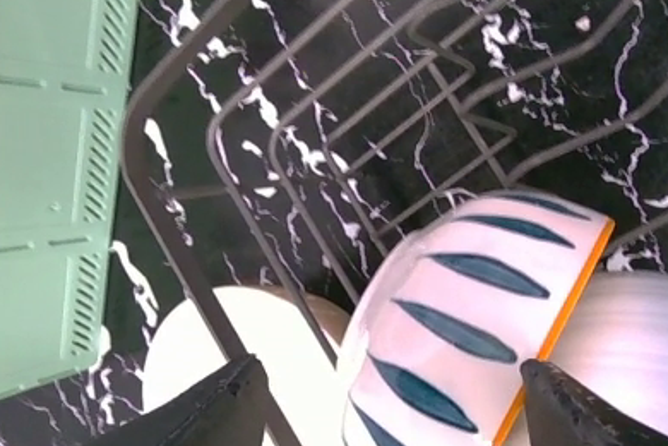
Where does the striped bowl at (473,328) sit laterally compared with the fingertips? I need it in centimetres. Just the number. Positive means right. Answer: 1.7
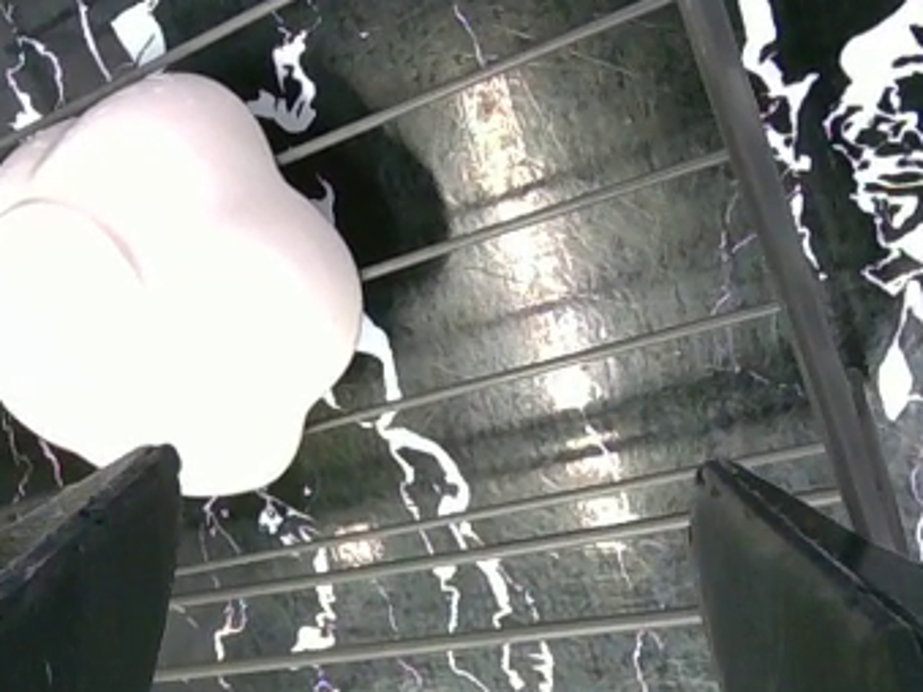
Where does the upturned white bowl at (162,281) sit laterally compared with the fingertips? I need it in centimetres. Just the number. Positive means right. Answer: -5.2
